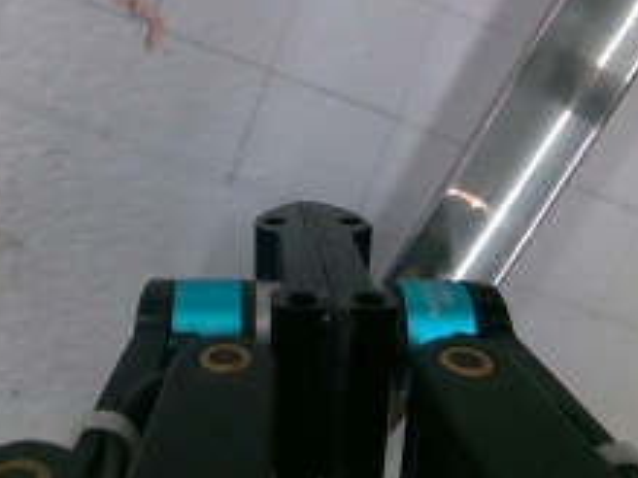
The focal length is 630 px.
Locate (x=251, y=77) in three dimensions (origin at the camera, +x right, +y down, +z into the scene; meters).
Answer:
(-0.012, -0.029, 0.111)

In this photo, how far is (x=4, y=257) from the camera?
116mm

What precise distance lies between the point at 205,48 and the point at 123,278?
4.6 centimetres

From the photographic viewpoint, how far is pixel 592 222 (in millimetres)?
122

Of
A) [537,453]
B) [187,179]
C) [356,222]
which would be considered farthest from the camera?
[187,179]

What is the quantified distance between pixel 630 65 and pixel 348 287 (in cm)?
7.1

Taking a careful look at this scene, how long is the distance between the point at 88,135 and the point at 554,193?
0.278 feet

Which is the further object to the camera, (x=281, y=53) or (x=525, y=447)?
(x=281, y=53)

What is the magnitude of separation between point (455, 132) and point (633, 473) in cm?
6.8

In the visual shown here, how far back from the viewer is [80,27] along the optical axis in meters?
0.106

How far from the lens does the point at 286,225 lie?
9.1cm

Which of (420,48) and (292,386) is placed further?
(420,48)

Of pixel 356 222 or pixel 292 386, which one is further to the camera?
pixel 356 222

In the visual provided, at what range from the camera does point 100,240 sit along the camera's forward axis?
0.383 feet

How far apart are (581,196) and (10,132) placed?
4.12 inches

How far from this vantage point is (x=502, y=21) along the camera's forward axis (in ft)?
0.365

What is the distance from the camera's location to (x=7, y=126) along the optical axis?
11.0 centimetres

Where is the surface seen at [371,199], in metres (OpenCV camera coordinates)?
(0.009, -0.007, 0.118)

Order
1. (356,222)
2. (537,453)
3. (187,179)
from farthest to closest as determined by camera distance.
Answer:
1. (187,179)
2. (356,222)
3. (537,453)

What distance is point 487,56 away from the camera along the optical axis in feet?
0.370

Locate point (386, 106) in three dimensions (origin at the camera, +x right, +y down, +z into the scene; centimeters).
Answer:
(1.2, -2.4, 11.4)

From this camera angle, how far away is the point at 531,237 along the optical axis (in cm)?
12.0

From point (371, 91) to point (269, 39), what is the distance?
20mm
